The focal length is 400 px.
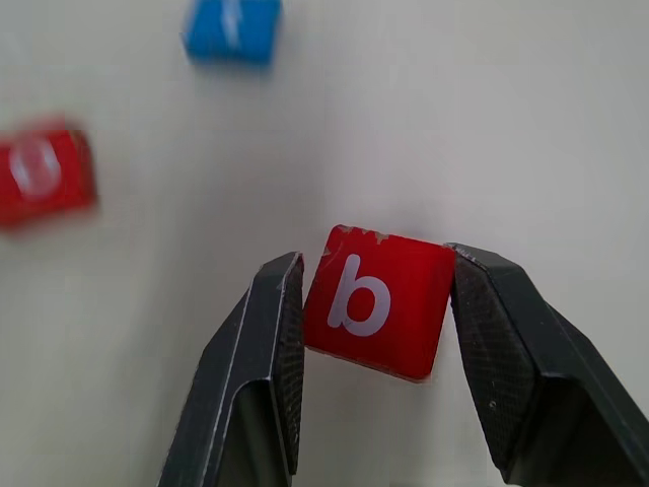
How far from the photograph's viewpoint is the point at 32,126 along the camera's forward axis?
5.42 inches

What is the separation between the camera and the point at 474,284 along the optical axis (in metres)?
0.084

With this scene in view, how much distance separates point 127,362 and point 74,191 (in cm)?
5.6

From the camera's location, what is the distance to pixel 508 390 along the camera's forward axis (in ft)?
0.214

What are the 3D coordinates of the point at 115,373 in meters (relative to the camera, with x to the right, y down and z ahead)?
(-0.058, 0.037, 0.112)

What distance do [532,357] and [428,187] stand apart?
0.082 metres

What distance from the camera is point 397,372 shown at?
8.8 cm

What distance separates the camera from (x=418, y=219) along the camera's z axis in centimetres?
12.9

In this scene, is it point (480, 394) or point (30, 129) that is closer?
point (480, 394)

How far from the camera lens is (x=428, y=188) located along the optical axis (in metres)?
0.133

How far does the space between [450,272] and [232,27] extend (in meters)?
0.114

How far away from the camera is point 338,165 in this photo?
0.137 metres

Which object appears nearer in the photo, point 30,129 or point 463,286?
point 463,286

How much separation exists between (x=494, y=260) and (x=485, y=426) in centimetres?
3.3

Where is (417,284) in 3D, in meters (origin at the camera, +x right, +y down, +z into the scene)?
(0.023, 0.010, 0.094)

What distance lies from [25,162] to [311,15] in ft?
0.376

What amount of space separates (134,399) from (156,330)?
0.76 inches

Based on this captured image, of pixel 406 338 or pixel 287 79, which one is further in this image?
pixel 287 79

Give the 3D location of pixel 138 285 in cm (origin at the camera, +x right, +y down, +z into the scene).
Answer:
(-5.5, 1.3, 12.0)

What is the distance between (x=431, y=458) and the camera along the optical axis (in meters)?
0.093

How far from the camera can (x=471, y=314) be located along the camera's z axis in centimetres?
8.6
